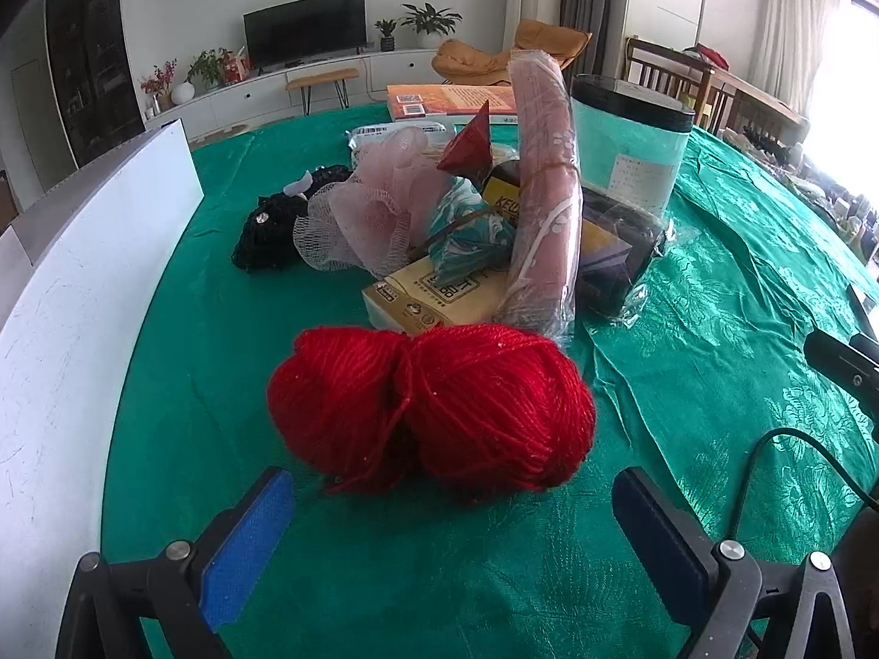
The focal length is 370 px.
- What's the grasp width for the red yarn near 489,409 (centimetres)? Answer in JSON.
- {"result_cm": 4.8}
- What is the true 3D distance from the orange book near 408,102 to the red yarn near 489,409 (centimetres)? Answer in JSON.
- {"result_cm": 47.5}
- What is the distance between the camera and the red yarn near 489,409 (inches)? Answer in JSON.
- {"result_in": 4.2}
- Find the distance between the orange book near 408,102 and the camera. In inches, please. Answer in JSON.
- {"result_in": 16.1}
